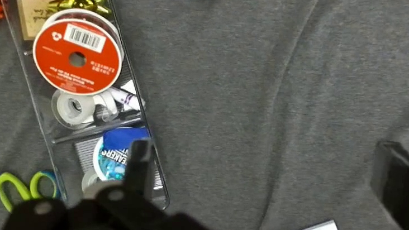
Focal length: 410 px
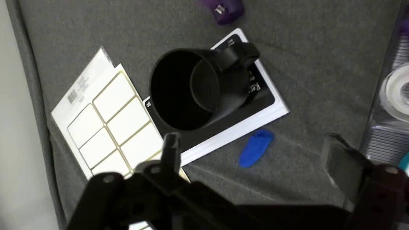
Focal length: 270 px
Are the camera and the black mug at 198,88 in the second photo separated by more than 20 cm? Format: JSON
{"estimate": true}
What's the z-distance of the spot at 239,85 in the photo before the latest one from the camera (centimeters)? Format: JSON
{"estimate_cm": 51.3}
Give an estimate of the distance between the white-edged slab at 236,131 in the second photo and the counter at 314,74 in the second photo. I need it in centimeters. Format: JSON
{"estimate_cm": 12.5}
